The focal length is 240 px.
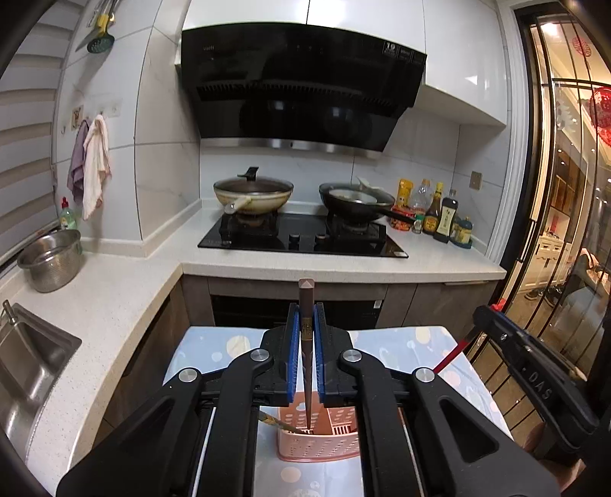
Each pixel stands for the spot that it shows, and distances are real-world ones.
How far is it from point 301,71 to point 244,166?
575 mm

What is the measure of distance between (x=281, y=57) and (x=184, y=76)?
36.3cm

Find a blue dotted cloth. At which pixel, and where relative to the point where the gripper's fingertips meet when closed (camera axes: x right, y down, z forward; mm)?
(214, 348), offset (-194, 177, 309)

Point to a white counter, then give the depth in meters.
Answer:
(115, 291), 0.456 meters

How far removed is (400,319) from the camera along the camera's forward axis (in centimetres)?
83.2

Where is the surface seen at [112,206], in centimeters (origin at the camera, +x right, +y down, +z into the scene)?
(-61.4, -13.2, 55.2)

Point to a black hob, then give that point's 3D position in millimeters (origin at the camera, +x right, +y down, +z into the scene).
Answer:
(306, 237), at (0, -40, 895)

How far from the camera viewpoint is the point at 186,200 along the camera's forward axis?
969mm

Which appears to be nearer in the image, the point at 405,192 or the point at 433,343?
the point at 433,343

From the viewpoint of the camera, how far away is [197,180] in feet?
3.529

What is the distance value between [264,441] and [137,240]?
66.6cm

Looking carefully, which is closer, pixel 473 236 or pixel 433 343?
pixel 433 343

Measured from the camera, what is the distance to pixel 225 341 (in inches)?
17.99

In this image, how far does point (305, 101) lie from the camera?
33.09 inches

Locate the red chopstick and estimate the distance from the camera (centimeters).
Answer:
(453, 354), 17.5 centimeters

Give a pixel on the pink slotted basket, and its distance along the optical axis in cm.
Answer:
[321, 444], 20.8 cm

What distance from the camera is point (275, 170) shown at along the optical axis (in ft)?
3.675

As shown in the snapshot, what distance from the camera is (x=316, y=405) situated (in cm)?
25.3

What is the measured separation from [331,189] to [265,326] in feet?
1.914

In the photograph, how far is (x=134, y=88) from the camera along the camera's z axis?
418mm

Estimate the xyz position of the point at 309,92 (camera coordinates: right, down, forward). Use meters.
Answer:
(0.012, -0.596, 0.759)

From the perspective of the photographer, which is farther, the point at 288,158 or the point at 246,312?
the point at 288,158

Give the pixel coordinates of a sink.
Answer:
[27, 363]
